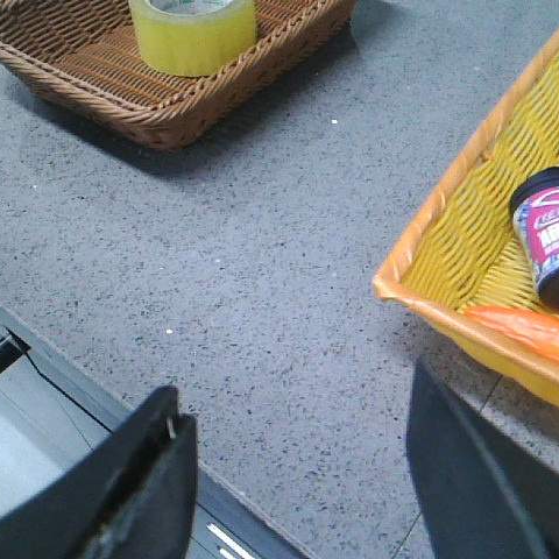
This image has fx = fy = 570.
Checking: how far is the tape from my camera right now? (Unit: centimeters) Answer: about 48.7 centimeters
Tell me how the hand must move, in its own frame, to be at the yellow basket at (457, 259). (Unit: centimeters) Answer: 9.7 centimeters to the right, 4.6 centimeters down, 22.6 centimeters forward
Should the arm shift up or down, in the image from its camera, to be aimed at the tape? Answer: up
